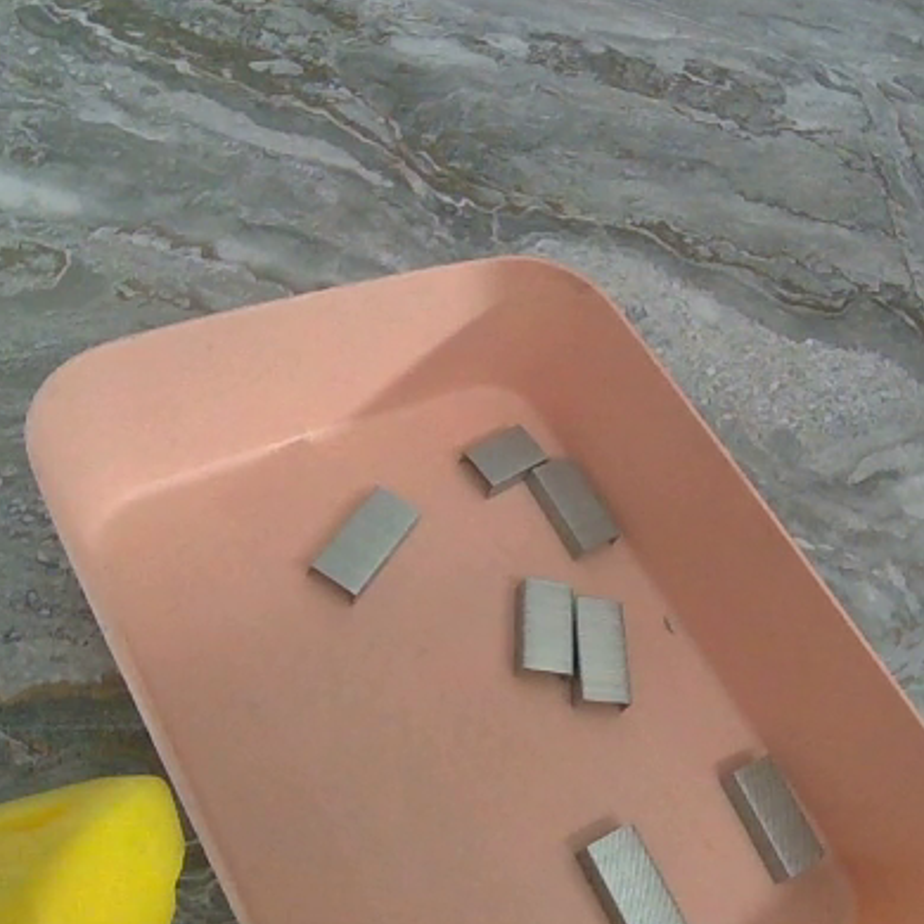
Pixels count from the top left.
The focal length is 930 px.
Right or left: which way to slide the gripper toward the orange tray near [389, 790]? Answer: Left
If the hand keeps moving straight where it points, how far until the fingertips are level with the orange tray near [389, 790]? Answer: 7.5 centimeters
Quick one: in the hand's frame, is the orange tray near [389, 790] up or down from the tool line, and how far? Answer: Down: 6.7 centimeters
